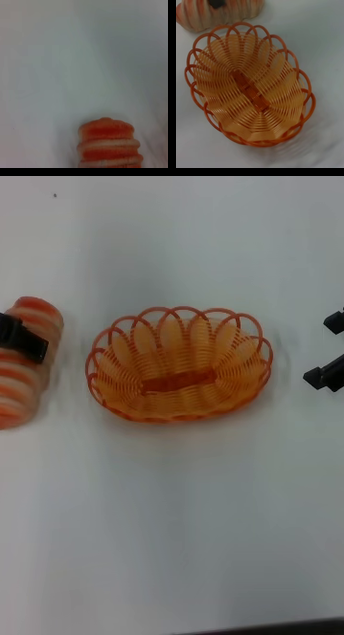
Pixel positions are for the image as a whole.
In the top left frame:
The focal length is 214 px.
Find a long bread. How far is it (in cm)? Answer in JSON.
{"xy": [109, 148], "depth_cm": 18.6}
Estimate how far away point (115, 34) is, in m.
0.281
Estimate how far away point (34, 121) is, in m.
0.228
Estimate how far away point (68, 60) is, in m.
0.258
